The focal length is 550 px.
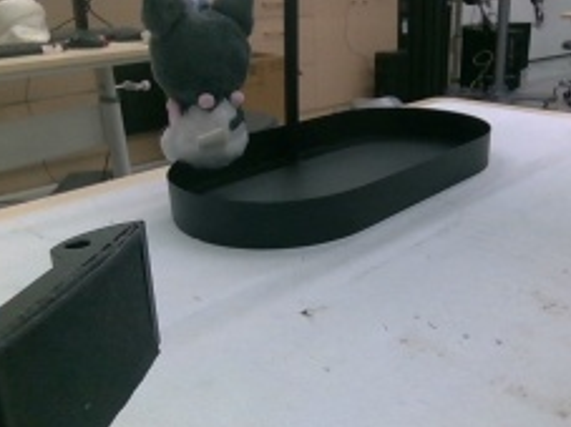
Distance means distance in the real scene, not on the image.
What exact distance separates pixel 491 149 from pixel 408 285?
0.893ft

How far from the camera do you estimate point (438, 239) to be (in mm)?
322

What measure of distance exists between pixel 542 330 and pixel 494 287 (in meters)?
0.040

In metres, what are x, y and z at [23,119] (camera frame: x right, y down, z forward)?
(-0.812, -0.297, 1.841)

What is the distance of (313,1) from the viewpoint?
10.223ft

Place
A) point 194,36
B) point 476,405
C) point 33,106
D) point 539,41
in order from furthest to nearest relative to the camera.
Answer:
point 539,41 > point 33,106 > point 194,36 > point 476,405

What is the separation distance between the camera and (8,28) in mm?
1657

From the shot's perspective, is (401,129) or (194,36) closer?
(194,36)

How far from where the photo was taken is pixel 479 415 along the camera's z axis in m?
0.187

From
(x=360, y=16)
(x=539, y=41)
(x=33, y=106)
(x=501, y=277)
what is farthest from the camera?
(x=539, y=41)

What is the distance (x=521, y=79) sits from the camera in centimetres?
366.5

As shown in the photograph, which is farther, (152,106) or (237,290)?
(152,106)

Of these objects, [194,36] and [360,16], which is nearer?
[194,36]

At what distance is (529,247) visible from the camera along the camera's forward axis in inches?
11.96

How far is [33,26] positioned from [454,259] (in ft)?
5.658

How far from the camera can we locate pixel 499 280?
0.272m

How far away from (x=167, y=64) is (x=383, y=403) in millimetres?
250

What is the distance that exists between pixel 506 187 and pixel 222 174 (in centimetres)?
22.1

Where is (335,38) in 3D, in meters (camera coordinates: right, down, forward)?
(0.310, -1.048, 3.267)

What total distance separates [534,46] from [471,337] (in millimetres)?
4281

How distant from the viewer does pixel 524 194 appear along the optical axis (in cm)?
38.4

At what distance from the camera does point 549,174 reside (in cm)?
41.9

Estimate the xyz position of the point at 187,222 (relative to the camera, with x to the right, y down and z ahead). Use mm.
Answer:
(-59, 6, 347)
